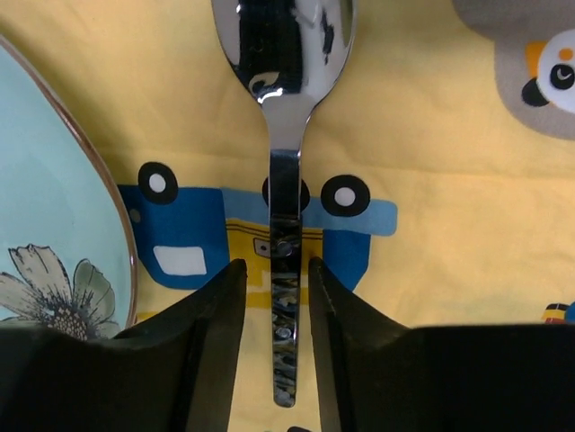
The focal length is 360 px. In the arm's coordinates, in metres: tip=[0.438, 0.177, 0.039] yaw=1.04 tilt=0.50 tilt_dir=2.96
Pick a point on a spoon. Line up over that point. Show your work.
Spoon: at (286, 49)
Where the gripper would land: (276, 264)
Offset right in the image ≈ 0.009 m
Offset up in the image ≈ 0.081 m
Image right, in the arm's axes = (cos(yaw), sin(yaw)) = (cos(1.04), sin(1.04)) = (0.506, 0.862)
Image up, in the arm's axes = (-sin(yaw), cos(yaw)) = (-0.862, 0.506)
Move = offset right × image right + offset up × image up = 0.009 × (0.506, 0.862) + 0.081 × (-0.862, 0.506) = (-0.065, 0.049) m
New position = tip + move = (0.438, 0.177) + (-0.065, 0.049) = (0.373, 0.226) m
Distance to move = √((-0.065)² + 0.049²) = 0.081 m
Lined up already (within 0.02 m)? 0.081 ≥ 0.02, so no
